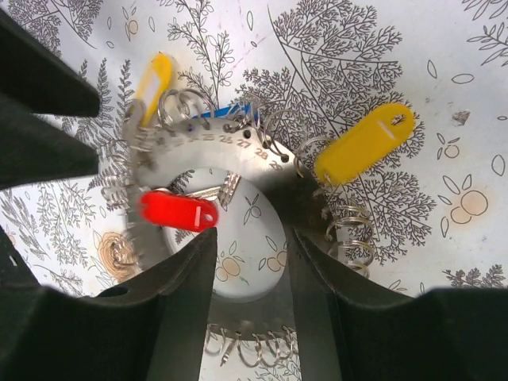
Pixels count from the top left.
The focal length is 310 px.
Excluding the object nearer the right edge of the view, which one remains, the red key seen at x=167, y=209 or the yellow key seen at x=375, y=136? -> the red key
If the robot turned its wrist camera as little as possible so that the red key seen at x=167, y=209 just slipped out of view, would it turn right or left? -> right
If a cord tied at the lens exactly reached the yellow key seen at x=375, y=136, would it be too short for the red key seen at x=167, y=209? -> yes
